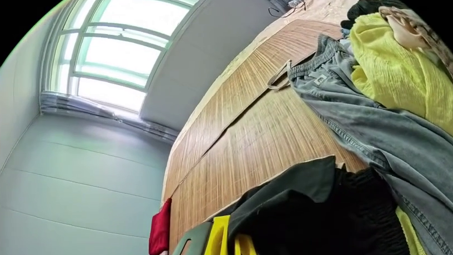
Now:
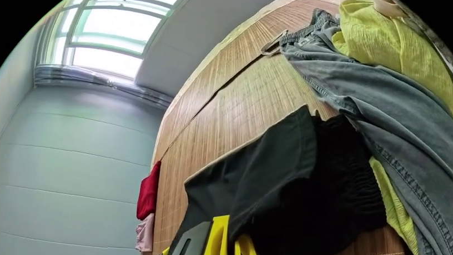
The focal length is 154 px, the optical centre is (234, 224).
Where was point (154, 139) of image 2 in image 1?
[163, 174]
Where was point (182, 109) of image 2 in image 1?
[190, 145]
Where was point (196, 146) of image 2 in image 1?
[209, 187]
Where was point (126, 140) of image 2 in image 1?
[134, 174]
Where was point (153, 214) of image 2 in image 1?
[166, 252]
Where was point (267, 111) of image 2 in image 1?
[284, 152]
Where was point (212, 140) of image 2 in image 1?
[227, 181]
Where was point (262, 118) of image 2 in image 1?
[279, 159]
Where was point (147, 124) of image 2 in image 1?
[155, 159]
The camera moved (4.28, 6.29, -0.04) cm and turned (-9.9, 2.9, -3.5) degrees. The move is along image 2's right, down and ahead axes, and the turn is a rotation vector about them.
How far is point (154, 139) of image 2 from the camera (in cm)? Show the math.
Match in image 1: (163, 174)
Lens distortion: too large to triangulate
Depth by eye: about 202.3 cm
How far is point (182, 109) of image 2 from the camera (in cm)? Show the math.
Match in image 1: (190, 145)
Lens distortion: too large to triangulate
Depth by eye: about 96.1 cm
